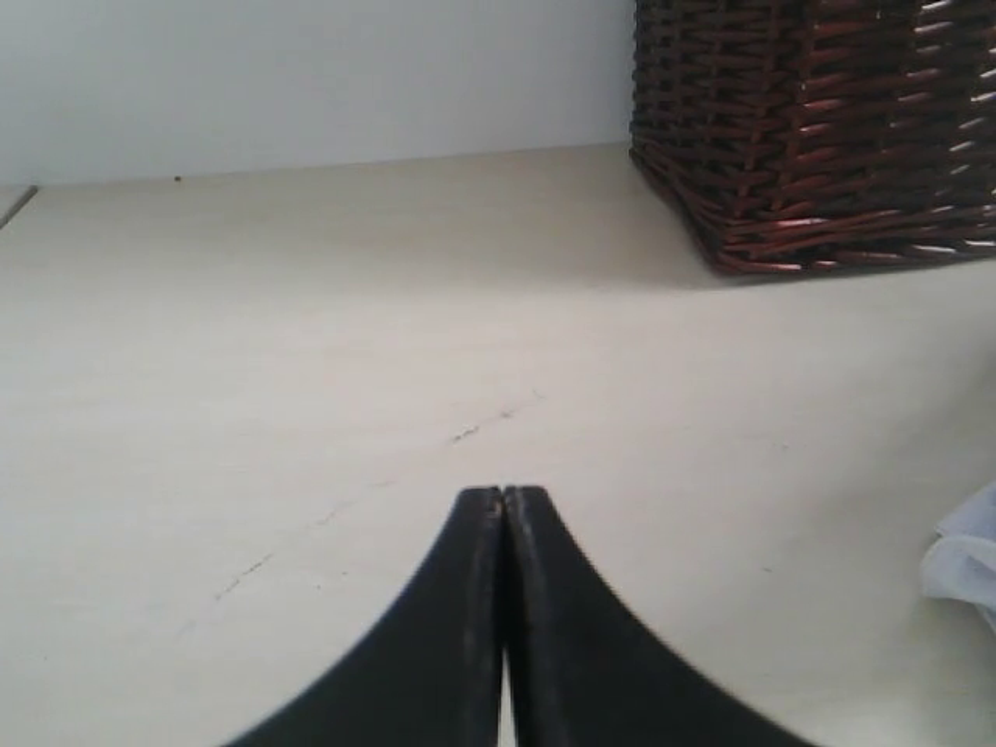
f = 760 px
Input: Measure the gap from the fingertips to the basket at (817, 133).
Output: 374 mm.
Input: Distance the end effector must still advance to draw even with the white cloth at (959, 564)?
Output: 148 mm.
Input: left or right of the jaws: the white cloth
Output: Right.
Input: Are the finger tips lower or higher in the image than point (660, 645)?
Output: Higher.
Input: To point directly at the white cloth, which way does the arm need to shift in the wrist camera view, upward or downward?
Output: Down.
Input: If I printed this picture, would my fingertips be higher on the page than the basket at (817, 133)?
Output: No.
